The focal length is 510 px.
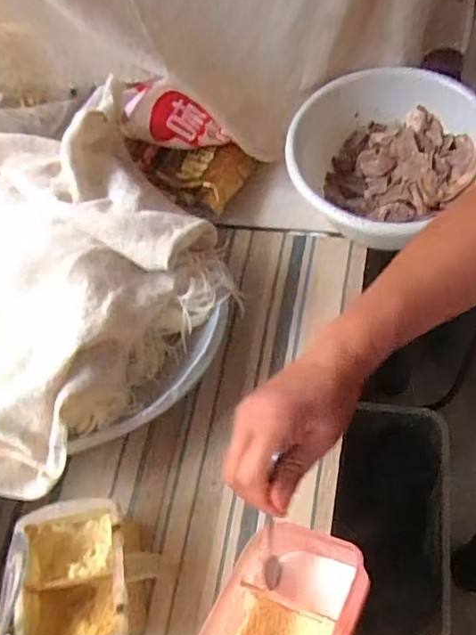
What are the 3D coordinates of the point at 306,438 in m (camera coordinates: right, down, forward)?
(0.045, 0.081, 0.322)

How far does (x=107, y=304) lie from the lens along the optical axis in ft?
1.851

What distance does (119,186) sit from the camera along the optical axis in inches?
25.75

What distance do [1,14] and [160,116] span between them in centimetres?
24.4

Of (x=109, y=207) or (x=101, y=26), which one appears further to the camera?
(x=101, y=26)

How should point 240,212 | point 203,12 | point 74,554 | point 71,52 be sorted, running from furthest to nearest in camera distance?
point 71,52 > point 240,212 > point 203,12 > point 74,554

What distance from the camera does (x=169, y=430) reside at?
602 mm

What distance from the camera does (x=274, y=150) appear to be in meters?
0.764

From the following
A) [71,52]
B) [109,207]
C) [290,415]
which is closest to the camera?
[290,415]

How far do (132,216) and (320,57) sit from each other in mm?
330

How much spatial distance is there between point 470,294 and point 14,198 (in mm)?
512

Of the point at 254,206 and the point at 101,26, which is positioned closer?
the point at 101,26

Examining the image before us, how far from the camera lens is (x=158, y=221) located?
60.4 cm

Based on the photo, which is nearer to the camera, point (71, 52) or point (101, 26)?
point (101, 26)

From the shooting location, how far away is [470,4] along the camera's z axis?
715mm

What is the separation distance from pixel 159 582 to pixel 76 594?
0.258 ft

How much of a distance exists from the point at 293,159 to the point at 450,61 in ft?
0.933

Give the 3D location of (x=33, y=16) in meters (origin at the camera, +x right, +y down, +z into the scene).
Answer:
(-0.230, -0.343, 0.816)

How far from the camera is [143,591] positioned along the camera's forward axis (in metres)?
0.500

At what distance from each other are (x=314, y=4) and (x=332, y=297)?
32.3cm

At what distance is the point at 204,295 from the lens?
616 mm

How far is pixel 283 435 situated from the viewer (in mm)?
308

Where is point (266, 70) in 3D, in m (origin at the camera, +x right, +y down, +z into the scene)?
(0.051, -0.286, 0.737)
